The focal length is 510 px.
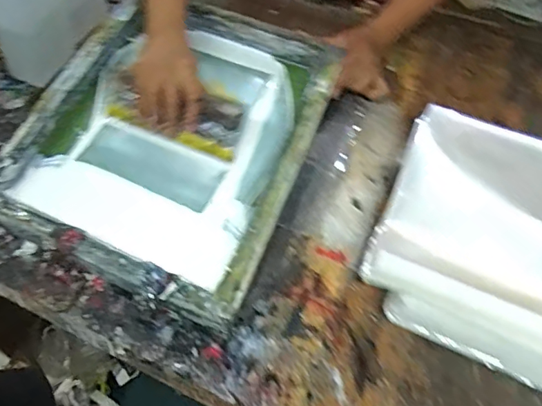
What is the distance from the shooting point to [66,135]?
666mm

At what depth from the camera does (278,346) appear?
1.877 ft

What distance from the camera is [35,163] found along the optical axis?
2.091 ft

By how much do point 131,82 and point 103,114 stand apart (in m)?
0.07

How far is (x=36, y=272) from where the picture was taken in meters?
0.57

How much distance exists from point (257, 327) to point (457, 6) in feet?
4.68

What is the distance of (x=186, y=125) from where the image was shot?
658 millimetres

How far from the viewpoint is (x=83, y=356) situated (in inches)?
45.79

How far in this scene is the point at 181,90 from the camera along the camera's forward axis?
619 mm

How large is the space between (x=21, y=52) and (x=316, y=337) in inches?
23.87

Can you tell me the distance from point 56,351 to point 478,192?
40.15 inches

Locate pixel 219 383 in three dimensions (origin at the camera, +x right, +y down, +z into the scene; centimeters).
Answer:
(-5.6, 19.1, 54.4)

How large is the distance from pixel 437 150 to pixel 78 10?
0.56 metres

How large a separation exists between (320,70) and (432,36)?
10.93 inches

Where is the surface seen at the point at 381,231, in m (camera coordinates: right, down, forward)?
(0.125, 0.032, 0.610)

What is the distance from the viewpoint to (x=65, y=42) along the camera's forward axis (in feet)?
2.53

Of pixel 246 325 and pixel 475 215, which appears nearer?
pixel 246 325

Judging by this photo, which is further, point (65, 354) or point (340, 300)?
point (65, 354)

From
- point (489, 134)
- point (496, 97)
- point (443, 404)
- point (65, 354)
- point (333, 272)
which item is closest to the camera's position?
point (443, 404)

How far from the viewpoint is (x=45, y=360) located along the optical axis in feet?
3.76

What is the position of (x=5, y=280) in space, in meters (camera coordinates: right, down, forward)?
(-0.317, 0.094, 0.574)

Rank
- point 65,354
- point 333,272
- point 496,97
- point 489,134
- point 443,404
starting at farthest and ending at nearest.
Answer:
point 65,354, point 496,97, point 489,134, point 333,272, point 443,404

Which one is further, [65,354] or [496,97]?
[65,354]
